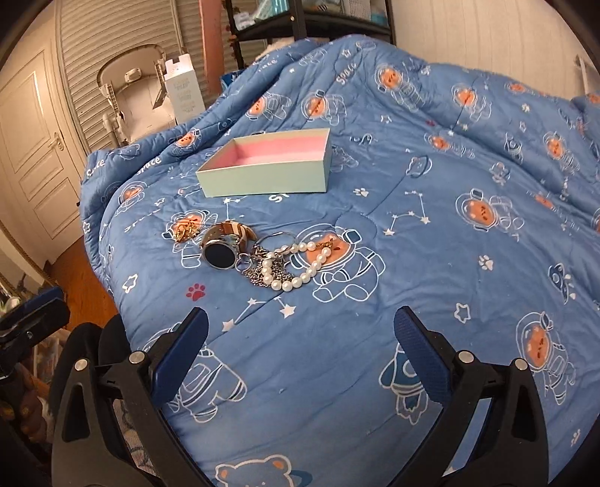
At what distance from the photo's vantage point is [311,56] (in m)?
0.427

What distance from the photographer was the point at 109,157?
390mm

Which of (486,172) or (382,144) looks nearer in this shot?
(486,172)

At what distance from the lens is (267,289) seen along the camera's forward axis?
21.2 cm

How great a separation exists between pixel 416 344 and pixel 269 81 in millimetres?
652

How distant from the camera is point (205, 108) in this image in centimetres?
68.4

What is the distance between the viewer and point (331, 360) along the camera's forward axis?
0.505 ft

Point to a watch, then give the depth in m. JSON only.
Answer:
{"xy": [221, 253], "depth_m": 0.231}

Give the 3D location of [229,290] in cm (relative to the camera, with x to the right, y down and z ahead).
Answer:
(-6.8, 4.7, 21.2)

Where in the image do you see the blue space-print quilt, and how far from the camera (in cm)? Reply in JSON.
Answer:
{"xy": [431, 262], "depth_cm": 20.8}

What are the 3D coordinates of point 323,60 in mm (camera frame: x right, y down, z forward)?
(57, -428, 420)

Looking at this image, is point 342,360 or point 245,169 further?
point 245,169

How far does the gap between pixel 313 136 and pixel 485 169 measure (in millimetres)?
322

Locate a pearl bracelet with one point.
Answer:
(300, 271)

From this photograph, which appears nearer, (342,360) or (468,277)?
(342,360)

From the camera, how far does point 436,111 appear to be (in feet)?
1.296

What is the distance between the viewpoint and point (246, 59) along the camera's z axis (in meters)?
1.412

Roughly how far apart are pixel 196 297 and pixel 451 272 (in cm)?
25.2

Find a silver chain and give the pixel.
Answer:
(262,271)

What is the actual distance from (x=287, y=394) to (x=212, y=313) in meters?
0.099

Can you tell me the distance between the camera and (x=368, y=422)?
11.3cm
